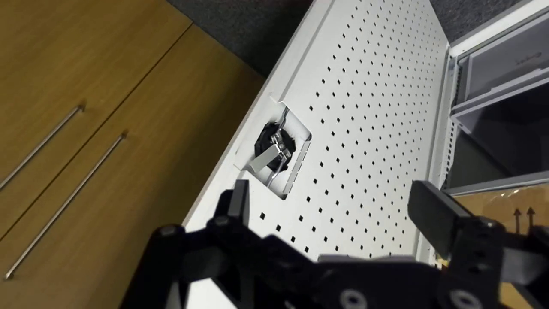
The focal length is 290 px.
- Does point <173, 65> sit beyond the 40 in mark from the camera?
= Yes
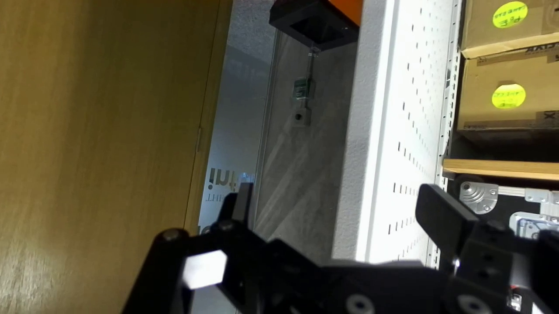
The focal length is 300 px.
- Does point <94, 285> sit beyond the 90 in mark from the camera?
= No
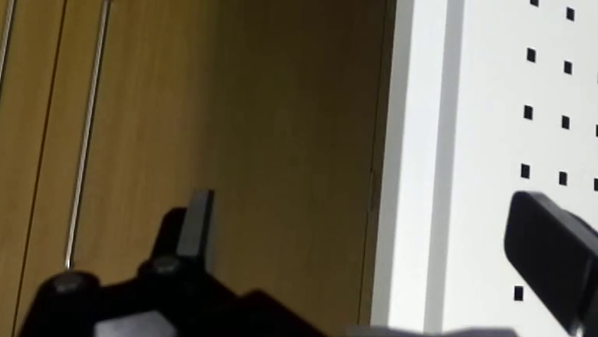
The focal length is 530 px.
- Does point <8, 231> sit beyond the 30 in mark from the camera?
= Yes
